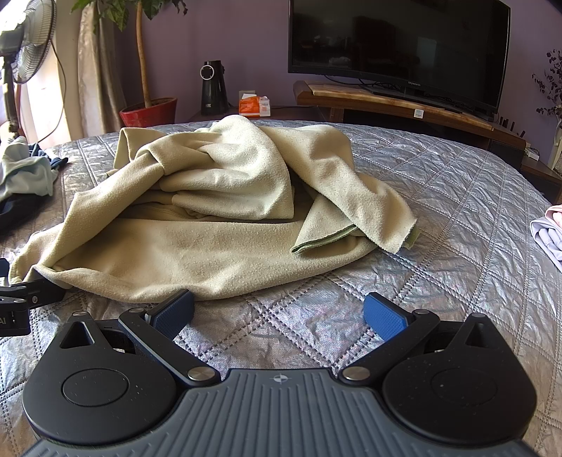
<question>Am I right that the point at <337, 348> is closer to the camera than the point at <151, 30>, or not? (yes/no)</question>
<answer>yes</answer>
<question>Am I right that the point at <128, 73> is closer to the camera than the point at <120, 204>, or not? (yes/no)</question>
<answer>no</answer>
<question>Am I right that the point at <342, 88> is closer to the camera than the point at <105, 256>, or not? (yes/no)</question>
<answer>no</answer>
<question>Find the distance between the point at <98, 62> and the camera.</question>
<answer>about 74.8 cm</answer>
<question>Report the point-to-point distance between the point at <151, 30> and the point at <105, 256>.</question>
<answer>about 145.6 cm</answer>
